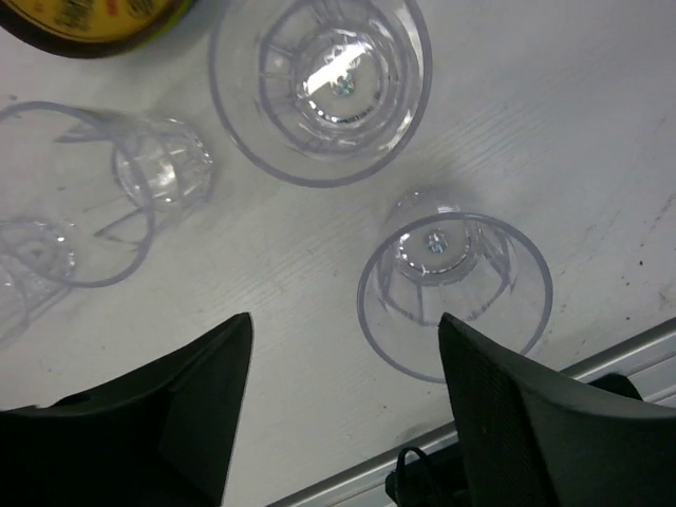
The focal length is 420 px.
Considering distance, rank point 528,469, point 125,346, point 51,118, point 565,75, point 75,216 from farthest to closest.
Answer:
point 125,346 > point 75,216 > point 51,118 > point 565,75 > point 528,469

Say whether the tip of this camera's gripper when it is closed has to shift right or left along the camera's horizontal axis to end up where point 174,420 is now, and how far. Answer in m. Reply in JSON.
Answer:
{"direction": "left", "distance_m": 0.034}

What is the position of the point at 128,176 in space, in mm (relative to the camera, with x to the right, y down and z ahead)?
(-142, -54, 268)

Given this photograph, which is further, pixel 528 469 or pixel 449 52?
pixel 449 52

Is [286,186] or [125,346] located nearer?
[286,186]

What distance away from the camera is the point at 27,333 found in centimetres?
32.3

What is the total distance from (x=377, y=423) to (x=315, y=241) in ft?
0.51

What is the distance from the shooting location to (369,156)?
24.8cm

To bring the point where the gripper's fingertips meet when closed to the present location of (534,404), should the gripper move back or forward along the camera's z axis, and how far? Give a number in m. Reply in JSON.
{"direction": "back", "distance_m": 0.074}

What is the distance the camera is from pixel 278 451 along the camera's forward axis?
1.125 feet

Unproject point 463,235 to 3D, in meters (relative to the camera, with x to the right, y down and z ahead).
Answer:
(0.073, -0.016, 0.260)

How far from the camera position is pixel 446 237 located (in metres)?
0.26

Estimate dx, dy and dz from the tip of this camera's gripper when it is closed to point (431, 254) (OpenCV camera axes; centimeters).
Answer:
(5.6, -2.2, 11.8)

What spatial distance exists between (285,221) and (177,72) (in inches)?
4.22

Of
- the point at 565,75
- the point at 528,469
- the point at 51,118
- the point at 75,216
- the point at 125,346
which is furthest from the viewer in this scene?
the point at 125,346

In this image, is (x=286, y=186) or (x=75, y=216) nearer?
(x=286, y=186)

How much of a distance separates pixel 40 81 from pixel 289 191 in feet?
0.54

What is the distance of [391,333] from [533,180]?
135mm

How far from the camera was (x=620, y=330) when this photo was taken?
274mm

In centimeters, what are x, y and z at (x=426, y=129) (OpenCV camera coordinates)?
(4.6, -7.5, 23.9)

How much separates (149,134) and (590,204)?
0.27 meters

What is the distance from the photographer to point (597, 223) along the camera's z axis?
9.81 inches

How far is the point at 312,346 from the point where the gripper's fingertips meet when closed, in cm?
16.1

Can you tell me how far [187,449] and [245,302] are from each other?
0.20 metres

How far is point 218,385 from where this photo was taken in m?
0.11

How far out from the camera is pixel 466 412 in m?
0.12

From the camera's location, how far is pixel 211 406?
0.354ft
